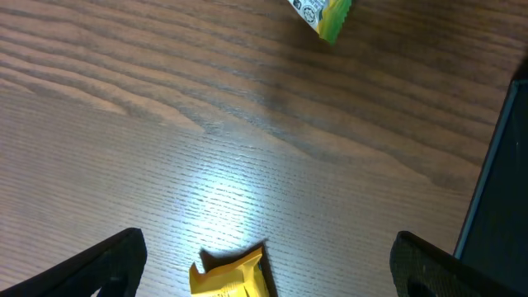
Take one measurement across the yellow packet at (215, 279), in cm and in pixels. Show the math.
True span ~ 5.2 cm
Edge pixels: (190, 283), (262, 272)
Span in pixels = sqrt((262 - 190)**2 + (283 - 272)**2) = 73 px
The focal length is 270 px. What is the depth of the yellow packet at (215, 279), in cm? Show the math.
Depth = focal length * true span / span in pixels = 270 * 5.2 / 73 = 19.2 cm
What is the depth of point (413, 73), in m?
0.17
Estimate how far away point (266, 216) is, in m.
0.20
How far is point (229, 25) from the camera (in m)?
0.18
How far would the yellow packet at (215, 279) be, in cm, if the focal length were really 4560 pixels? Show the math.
Depth = focal length * true span / span in pixels = 4560 * 5.2 / 73 = 324.8 cm
